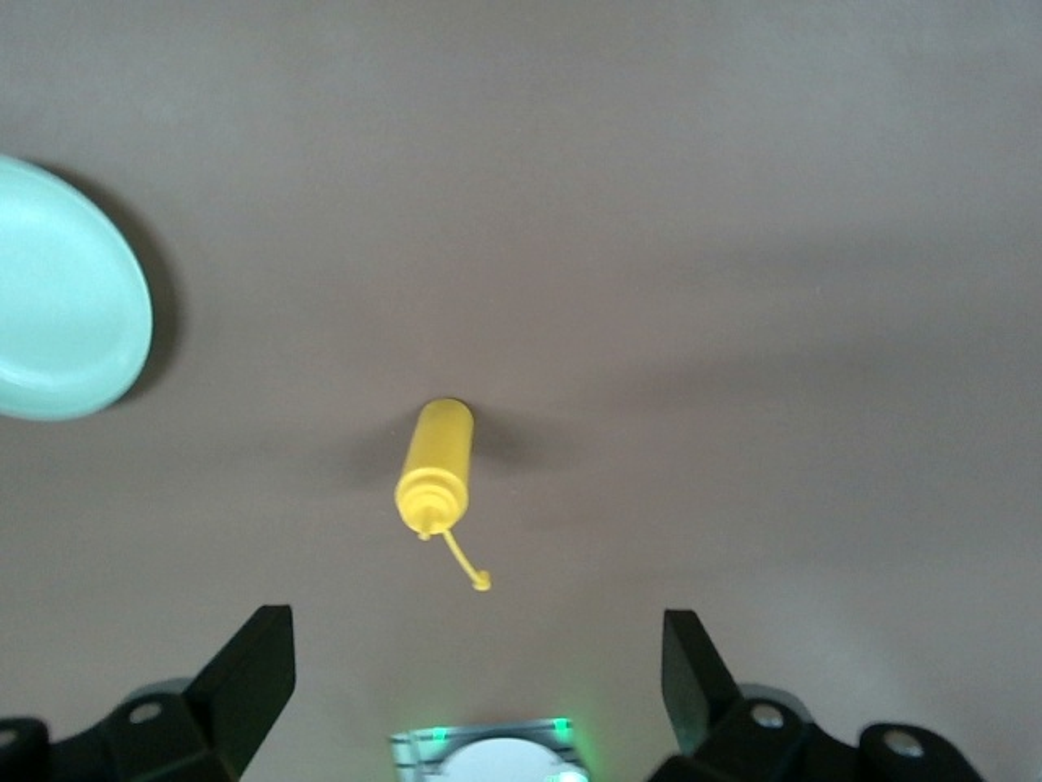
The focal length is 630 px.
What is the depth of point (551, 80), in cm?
45.5
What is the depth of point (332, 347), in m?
0.523
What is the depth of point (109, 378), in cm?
50.5
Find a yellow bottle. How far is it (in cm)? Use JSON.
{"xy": [432, 496], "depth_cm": 41.2}
